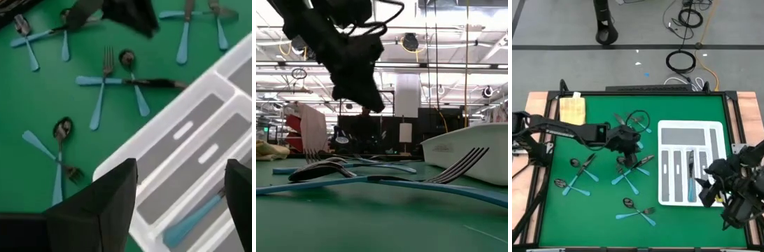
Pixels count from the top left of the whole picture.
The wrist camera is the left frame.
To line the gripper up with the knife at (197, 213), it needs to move 4.6cm to the right.
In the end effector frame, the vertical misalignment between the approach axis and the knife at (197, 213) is 17.9cm down.
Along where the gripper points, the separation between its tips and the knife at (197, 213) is 17.1cm.
